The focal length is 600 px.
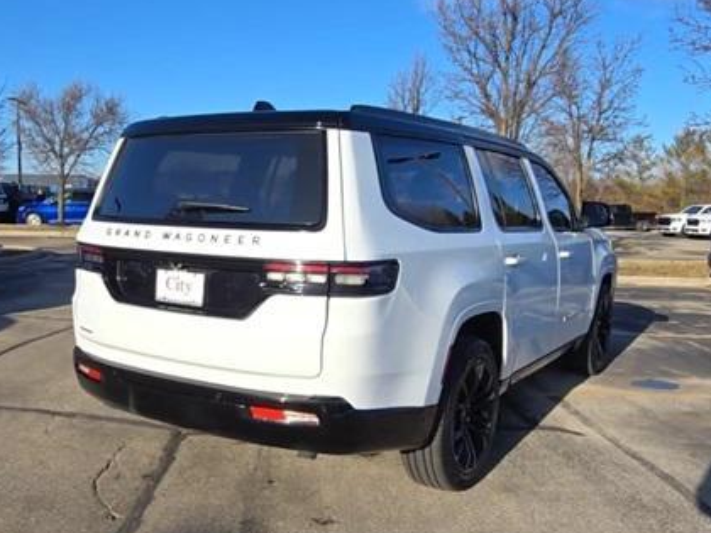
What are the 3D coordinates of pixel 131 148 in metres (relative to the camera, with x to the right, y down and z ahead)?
(-1.20, -0.63, 3.19)

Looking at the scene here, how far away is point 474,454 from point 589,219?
310 centimetres

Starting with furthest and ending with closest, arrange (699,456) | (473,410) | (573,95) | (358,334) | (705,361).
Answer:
(573,95)
(705,361)
(699,456)
(473,410)
(358,334)

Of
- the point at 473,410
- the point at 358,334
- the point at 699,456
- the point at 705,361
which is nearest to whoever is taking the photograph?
the point at 358,334

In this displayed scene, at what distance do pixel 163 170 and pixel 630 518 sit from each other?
2.97m

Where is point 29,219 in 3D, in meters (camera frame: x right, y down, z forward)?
(-14.49, -2.11, 26.07)

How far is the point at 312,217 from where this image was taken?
8.32ft

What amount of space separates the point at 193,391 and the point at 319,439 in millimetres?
618

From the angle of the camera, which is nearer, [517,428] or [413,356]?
[413,356]

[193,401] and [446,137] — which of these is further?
[446,137]

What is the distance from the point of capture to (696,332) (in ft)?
27.5

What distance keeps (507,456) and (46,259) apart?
41.4 feet

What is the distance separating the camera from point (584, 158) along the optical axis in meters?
21.6

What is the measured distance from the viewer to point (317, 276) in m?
2.46

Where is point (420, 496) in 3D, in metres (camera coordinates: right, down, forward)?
(0.34, 1.23, 3.23)

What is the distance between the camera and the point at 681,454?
4.07 meters

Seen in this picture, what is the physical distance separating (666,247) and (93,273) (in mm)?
24652

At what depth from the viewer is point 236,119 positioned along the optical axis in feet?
9.33

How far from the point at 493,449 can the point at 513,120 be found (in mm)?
12248

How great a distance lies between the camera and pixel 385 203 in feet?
8.80

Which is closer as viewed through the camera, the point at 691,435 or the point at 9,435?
the point at 9,435

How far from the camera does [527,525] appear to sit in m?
3.02

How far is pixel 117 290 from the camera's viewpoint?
2.94 m
